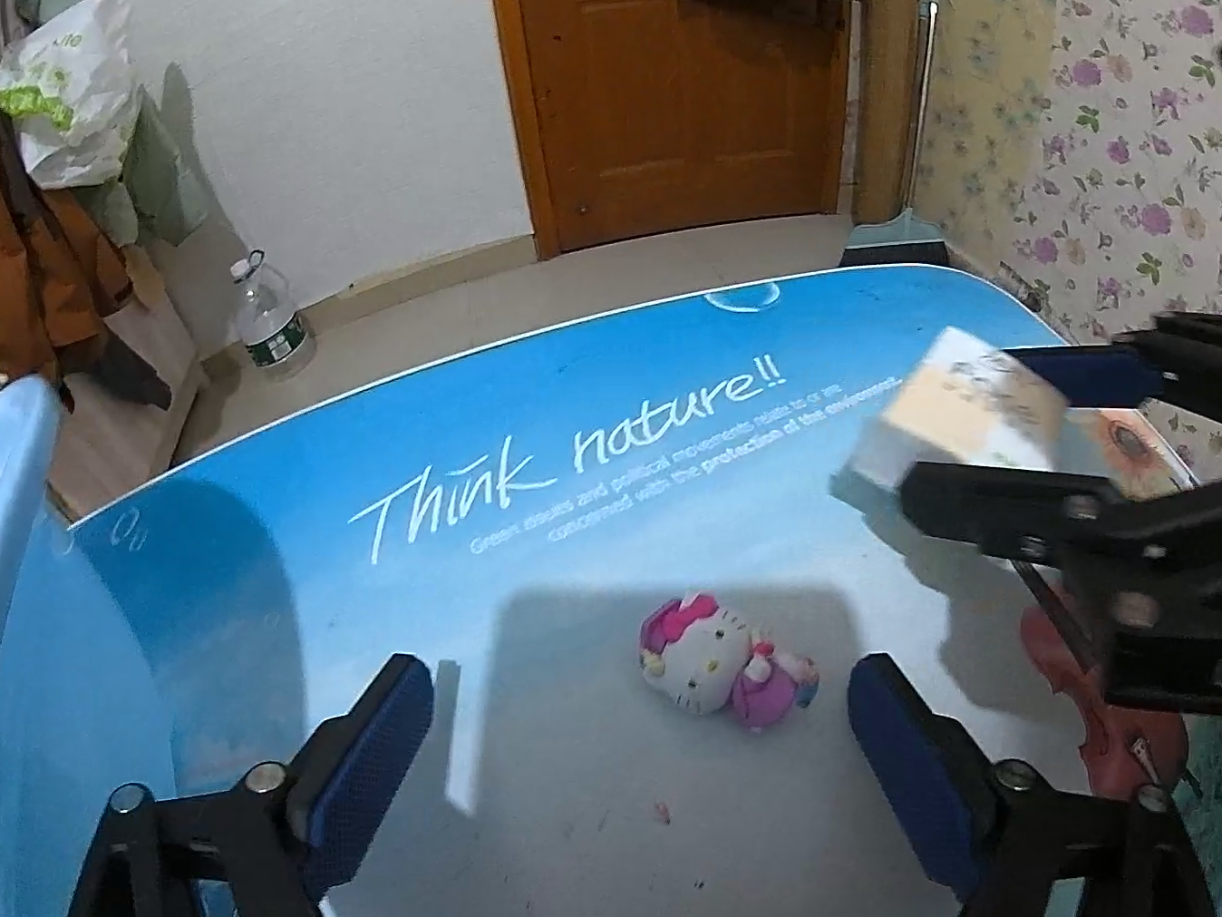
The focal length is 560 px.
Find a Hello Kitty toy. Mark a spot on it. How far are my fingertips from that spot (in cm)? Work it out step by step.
Where the fingertips would meet: pixel (639, 649), depth ≈ 13.1 cm
Hello Kitty toy: pixel (704, 657), depth ≈ 10.9 cm
Forward = object depth − fingertip depth = 10.9 − 13.1 = -2.2 cm
Right of the fingertips ≈ 1.3 cm
Down from the fingertips ≈ -0.4 cm
Total distance = √(forward² + right² + down²) = √((-2.2)² + 1.3² + (-0.4)²) = 2.6 cm
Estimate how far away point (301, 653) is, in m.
0.134
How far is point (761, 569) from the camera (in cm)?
14.3
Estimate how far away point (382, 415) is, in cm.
19.5
